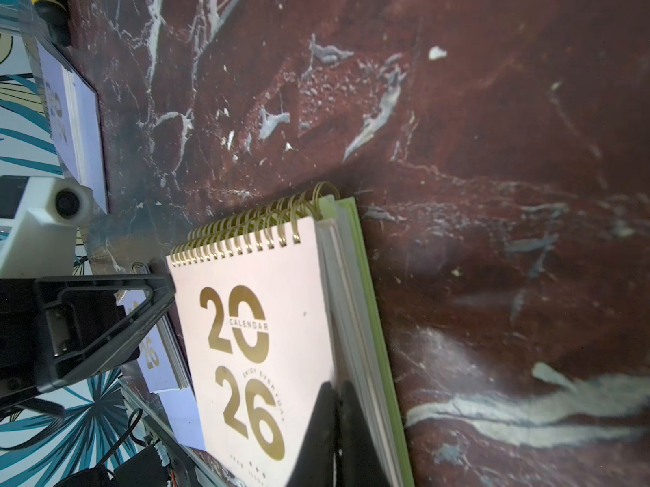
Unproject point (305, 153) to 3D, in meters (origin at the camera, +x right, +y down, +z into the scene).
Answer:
(-0.009, -0.040, 0.131)

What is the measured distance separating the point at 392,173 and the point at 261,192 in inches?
3.28

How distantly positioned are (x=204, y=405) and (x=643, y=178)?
0.242 metres

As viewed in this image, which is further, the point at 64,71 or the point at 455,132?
the point at 64,71

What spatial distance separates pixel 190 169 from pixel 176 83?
55 mm

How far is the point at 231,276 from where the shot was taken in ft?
0.453

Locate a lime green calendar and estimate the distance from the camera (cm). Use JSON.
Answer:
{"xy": [374, 337], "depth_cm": 11.7}

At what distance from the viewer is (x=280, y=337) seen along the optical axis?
117 millimetres

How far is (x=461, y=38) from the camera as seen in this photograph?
0.080 metres

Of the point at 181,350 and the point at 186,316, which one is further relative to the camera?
the point at 181,350

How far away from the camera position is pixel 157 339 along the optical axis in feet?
1.041

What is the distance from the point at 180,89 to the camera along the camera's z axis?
0.194 metres

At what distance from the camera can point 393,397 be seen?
0.122m

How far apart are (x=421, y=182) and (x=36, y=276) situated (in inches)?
10.44

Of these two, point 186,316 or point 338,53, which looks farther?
point 186,316

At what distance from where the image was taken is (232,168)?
0.173m

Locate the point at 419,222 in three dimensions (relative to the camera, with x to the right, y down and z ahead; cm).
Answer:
(3.5, -0.7, 10.1)

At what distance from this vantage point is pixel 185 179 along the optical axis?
219 mm
